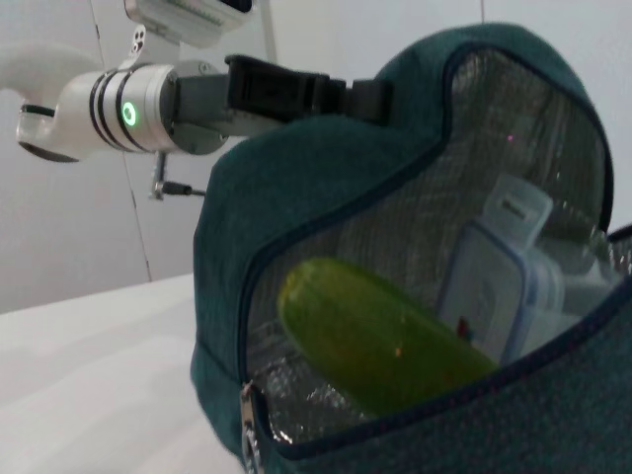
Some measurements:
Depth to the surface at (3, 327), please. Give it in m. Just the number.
0.685
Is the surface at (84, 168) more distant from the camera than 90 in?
no
